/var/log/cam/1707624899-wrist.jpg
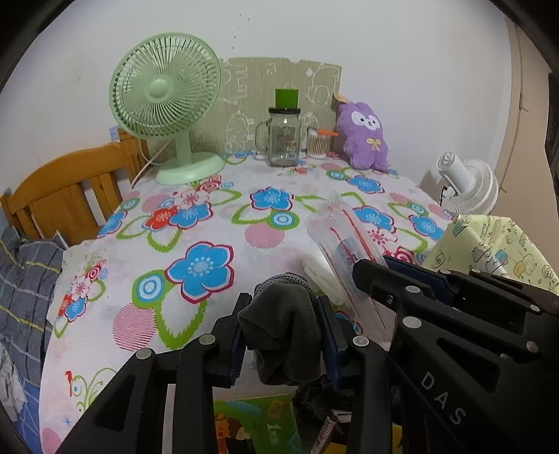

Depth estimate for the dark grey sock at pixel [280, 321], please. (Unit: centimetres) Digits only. 8.5
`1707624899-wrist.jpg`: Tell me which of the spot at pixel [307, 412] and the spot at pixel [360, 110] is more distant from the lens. spot at pixel [360, 110]
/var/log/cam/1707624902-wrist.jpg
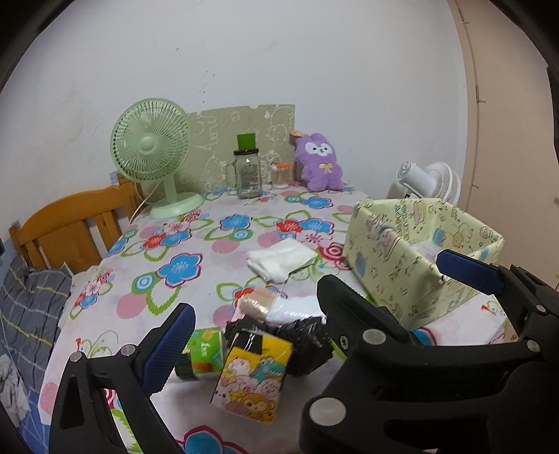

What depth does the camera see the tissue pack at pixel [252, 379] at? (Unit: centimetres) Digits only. 14.1
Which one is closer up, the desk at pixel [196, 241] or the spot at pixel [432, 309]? spot at pixel [432, 309]
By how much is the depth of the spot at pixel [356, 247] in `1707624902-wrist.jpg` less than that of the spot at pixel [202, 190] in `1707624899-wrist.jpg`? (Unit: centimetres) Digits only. 10.9
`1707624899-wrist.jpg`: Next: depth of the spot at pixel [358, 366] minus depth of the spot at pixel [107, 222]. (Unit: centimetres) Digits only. -23.7
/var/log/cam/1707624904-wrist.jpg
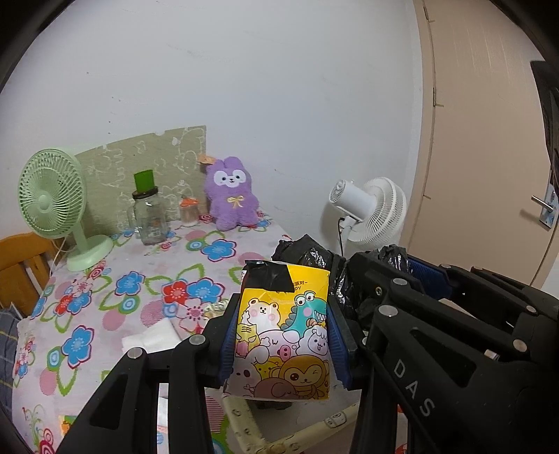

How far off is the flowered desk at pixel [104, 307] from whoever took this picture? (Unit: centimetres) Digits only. 29.1
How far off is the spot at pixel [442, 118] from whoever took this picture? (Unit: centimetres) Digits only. 69.8
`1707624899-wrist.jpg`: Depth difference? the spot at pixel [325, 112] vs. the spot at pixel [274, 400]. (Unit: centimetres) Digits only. 41.6
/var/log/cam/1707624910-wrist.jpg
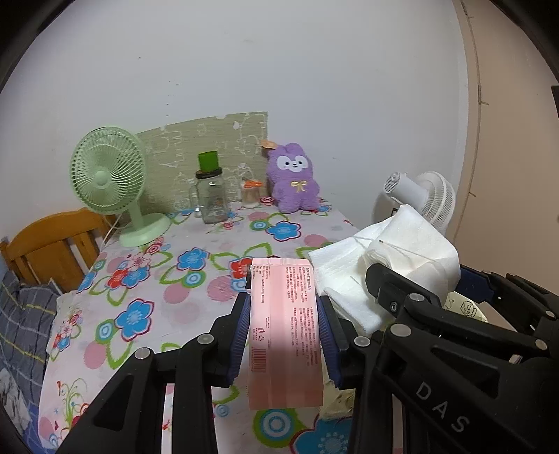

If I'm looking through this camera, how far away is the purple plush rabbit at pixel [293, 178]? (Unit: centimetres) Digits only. 56.7
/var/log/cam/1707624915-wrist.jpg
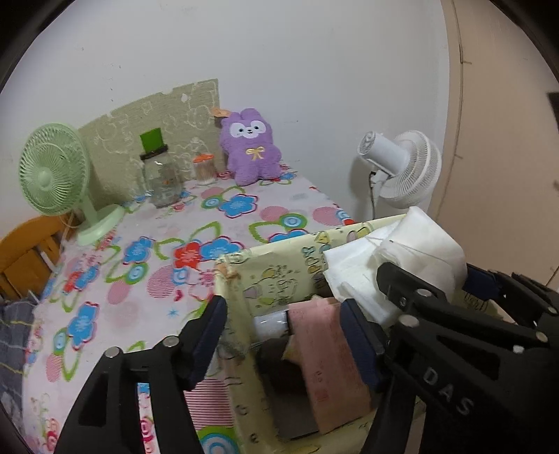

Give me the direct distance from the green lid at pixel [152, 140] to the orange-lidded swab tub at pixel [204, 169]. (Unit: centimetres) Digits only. 16.4
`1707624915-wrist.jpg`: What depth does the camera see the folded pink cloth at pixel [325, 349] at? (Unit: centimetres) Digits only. 12.4
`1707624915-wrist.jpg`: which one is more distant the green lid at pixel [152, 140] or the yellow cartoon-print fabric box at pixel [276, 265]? green lid
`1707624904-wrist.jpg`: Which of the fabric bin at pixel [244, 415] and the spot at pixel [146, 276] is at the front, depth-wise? fabric bin at pixel [244, 415]
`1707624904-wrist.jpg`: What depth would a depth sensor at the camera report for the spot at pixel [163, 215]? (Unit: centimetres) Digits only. 49.6
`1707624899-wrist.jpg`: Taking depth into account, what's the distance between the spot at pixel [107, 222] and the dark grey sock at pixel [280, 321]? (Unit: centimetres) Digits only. 40.0
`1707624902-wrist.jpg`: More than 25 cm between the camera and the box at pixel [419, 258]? No.
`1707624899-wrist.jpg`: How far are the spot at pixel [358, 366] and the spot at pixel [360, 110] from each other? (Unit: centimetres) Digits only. 62.6
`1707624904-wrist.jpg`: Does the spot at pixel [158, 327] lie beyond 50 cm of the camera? No.
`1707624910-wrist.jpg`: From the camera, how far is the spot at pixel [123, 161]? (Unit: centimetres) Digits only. 34.0
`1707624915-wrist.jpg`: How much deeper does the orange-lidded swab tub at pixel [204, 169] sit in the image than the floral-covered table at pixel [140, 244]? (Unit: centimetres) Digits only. 15.2
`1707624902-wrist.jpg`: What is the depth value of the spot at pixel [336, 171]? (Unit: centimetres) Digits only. 62.8
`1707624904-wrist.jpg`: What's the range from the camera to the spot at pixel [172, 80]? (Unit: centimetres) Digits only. 41.6
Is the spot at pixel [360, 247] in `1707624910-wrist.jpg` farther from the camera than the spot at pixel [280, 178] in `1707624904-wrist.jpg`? No.
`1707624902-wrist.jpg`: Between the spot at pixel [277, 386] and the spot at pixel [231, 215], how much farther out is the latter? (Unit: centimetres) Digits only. 36.9
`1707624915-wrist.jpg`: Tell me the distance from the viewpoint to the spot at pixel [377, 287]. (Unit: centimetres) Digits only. 12.4
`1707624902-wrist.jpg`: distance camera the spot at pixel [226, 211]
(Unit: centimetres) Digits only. 52.7
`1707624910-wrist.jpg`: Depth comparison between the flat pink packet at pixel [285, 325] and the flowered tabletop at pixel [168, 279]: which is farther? flowered tabletop
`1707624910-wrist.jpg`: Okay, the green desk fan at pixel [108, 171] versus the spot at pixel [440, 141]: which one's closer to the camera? green desk fan at pixel [108, 171]
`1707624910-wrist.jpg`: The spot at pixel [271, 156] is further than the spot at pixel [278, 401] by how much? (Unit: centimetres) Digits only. 51.0
